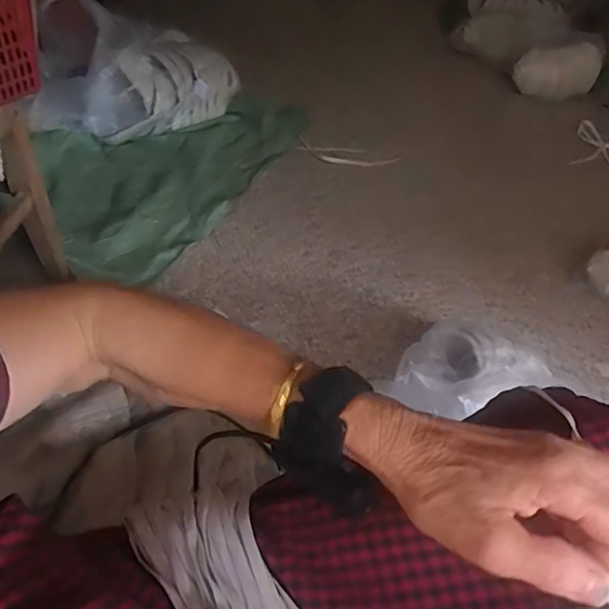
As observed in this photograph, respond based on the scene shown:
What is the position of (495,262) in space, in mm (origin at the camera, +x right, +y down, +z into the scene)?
(445, -99, 1182)

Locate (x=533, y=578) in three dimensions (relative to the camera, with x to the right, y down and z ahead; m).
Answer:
(0.102, 0.122, 0.230)

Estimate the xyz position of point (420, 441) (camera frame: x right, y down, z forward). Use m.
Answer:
(0.060, 0.071, 0.266)

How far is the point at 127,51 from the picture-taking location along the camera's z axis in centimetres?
113.0

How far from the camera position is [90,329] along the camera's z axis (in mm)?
300

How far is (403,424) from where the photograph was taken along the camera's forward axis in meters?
0.27

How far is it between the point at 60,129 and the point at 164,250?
0.40 m

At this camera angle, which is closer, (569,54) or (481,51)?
(569,54)

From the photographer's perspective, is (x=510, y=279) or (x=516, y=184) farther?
(x=516, y=184)

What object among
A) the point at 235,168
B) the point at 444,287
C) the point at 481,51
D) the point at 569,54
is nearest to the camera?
the point at 444,287

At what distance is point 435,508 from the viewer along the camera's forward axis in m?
0.25

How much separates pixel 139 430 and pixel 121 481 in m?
0.06

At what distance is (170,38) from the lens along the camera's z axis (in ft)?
4.01

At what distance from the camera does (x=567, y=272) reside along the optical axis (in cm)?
118.4

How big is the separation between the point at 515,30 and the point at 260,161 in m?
1.18

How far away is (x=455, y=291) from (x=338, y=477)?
85.2cm

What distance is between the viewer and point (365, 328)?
3.314 ft

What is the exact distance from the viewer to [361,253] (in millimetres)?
1135

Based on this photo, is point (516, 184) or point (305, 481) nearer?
point (305, 481)

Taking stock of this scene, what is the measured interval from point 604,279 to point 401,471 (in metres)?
1.02

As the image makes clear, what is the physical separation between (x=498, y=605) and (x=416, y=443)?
0.12 metres

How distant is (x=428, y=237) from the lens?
1.19 m

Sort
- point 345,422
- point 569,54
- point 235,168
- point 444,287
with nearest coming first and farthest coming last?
point 345,422 → point 444,287 → point 235,168 → point 569,54
